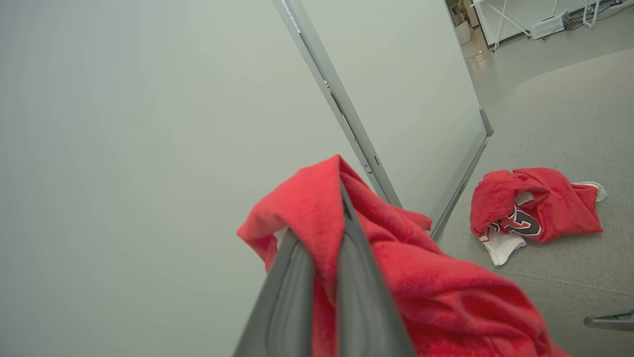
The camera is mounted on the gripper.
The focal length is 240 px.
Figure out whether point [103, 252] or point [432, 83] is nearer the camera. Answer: Should be point [103, 252].
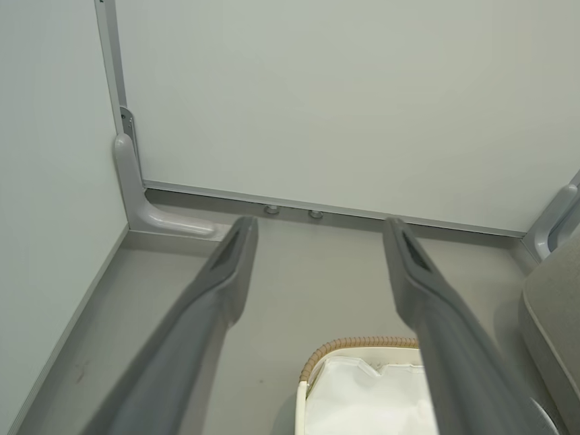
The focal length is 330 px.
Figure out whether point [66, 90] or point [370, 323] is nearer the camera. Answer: Should be point [66, 90].
